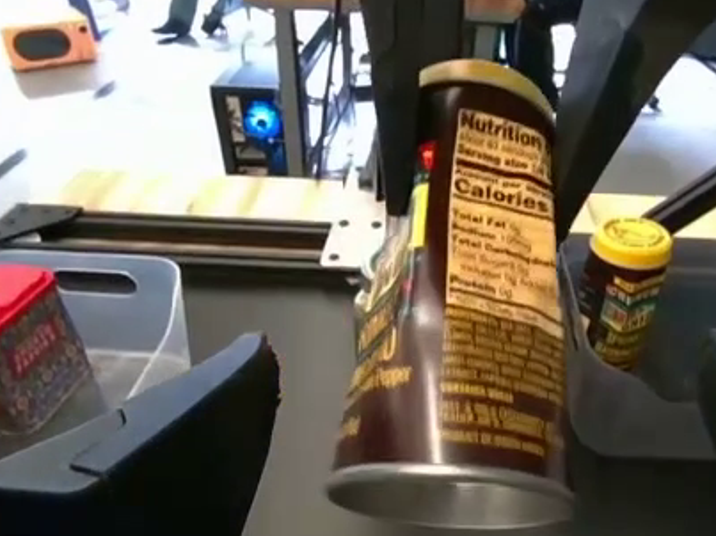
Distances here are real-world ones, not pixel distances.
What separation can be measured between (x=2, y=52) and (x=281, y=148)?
2775 mm

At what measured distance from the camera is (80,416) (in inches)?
15.39

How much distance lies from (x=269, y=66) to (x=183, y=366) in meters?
2.02

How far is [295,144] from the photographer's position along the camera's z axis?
2.00 meters

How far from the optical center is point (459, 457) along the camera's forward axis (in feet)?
0.31

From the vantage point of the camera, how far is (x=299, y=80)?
1886 millimetres

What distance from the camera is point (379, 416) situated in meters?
0.10

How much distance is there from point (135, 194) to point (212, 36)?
3.83 metres

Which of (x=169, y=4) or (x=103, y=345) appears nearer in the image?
(x=103, y=345)

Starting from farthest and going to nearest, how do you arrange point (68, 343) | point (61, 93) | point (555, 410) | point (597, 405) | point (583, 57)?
1. point (61, 93)
2. point (68, 343)
3. point (597, 405)
4. point (583, 57)
5. point (555, 410)

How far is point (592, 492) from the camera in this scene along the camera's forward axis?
1.075 feet

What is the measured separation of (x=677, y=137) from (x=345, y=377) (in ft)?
9.73

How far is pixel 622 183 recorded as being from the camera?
2.37 m

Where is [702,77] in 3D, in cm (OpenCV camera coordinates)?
(227.6, -126.7, 351.4)

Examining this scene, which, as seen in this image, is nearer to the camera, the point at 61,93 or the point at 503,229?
the point at 503,229

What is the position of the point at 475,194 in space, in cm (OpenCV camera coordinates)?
(2.6, -1.6, 12.6)

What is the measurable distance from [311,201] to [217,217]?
0.302 feet

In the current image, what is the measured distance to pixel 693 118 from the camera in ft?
9.77

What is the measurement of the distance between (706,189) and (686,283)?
78mm

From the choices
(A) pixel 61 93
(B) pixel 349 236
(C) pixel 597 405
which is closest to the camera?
(C) pixel 597 405

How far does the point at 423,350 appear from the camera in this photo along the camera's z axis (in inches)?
4.18

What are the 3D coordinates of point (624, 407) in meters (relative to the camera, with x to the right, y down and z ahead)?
(0.155, 0.082, 0.319)

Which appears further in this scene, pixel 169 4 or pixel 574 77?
pixel 169 4
